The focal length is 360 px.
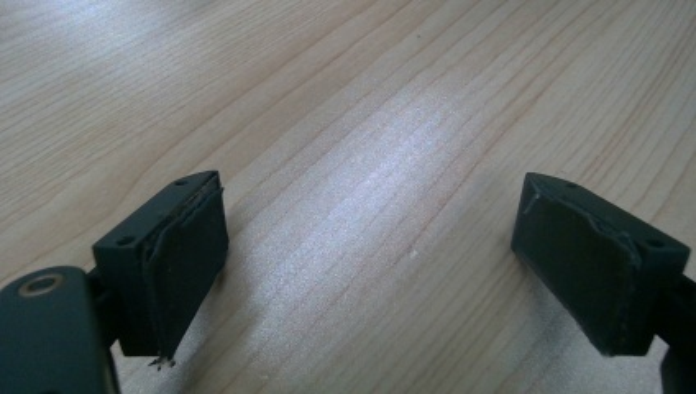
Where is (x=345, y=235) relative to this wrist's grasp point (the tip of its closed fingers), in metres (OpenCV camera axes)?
(-0.011, 0.009, -0.006)

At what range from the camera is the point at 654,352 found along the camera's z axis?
0.247 ft

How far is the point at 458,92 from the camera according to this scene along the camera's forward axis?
12.8 cm

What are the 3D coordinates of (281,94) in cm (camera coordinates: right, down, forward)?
(-2.4, -3.6, 12.6)

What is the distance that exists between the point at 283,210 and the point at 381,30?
0.084 metres

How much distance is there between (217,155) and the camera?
11.5 cm

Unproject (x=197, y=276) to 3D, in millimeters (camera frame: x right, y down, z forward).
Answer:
(-29, 16, 70)

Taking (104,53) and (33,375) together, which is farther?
(104,53)

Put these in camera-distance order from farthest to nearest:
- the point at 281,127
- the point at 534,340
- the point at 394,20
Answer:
the point at 394,20, the point at 281,127, the point at 534,340

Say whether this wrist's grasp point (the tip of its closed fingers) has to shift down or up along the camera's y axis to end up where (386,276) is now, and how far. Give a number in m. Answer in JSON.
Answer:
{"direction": "down", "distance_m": 0.020}

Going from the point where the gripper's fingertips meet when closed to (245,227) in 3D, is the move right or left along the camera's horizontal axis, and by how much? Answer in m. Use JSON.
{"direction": "left", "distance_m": 0.040}

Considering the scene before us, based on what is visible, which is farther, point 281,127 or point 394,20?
point 394,20

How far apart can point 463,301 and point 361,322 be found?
1.13 inches

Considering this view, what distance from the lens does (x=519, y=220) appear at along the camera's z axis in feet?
0.241

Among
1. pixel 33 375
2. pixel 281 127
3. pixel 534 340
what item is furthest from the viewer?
pixel 281 127

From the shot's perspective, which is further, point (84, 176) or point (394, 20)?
point (394, 20)

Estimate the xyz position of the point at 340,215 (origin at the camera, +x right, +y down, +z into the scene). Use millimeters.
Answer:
(-2, 6, 108)

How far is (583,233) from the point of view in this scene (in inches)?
2.15

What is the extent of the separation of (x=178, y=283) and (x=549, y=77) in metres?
0.139

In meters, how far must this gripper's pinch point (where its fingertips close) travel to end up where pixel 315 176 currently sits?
0.022

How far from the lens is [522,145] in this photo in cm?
11.9

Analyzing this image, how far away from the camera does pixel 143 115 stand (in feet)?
0.398

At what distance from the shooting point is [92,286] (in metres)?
0.056

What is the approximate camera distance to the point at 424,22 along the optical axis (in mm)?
142

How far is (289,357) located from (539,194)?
70mm

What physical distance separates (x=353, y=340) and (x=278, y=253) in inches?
1.25

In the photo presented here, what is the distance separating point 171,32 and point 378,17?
0.081 meters
